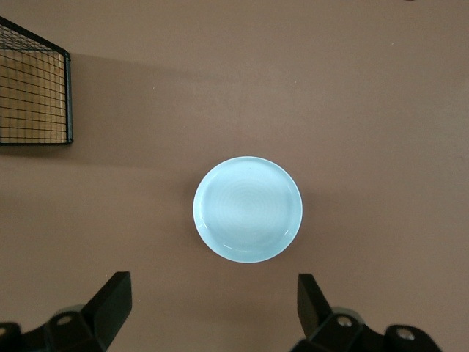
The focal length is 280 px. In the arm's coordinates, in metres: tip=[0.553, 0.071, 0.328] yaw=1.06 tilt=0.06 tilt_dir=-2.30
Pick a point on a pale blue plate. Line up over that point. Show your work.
Pale blue plate: pixel (248, 207)
Going straight down, the gripper lands at: (239, 191)
Offset right in the image ≈ 0.014 m
Offset up in the image ≈ -0.028 m
Image right, in the arm's axes = (cos(yaw), sin(yaw)) = (cos(1.06), sin(1.06)) = (0.489, 0.872)
Image up, in the arm's axes = (-sin(yaw), cos(yaw)) = (-0.872, 0.489)
Move = offset right × image right + offset up × image up = 0.014 × (0.489, 0.872) + (-0.028) × (-0.872, 0.489) = (0.031, -0.001) m
Target = tip + move = (0.553, 0.071) + (0.031, -0.001) = (0.584, 0.070) m
Distance to move = √(0.031² + (-0.001)²) = 0.031 m
Lined up before moving (within 0.02 m)? 0.031 ≥ 0.02, so no
